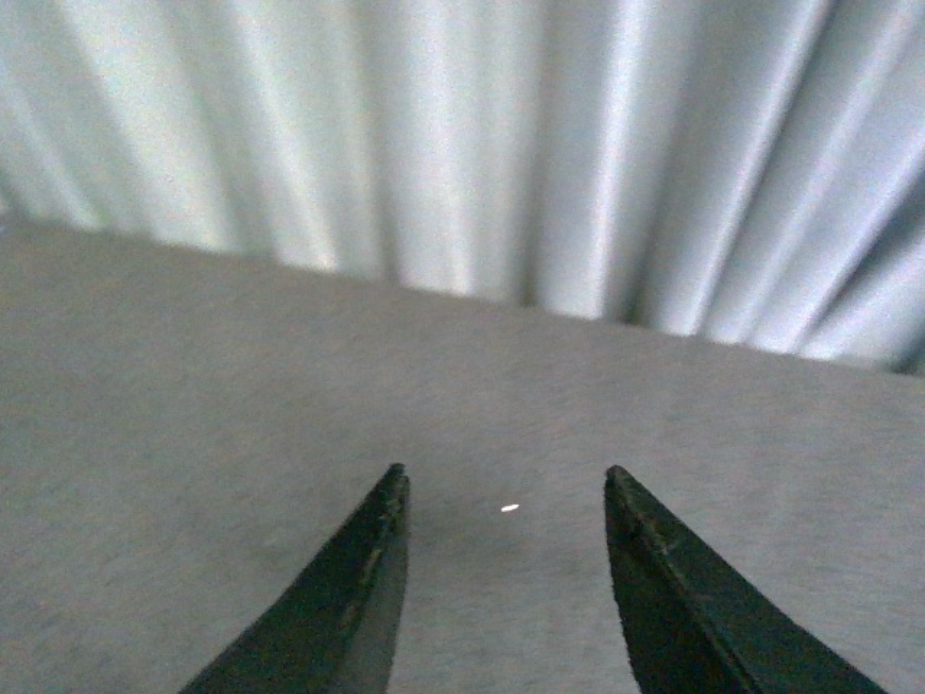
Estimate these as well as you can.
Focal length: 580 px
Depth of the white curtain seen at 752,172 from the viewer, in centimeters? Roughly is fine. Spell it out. thirty-nine centimetres
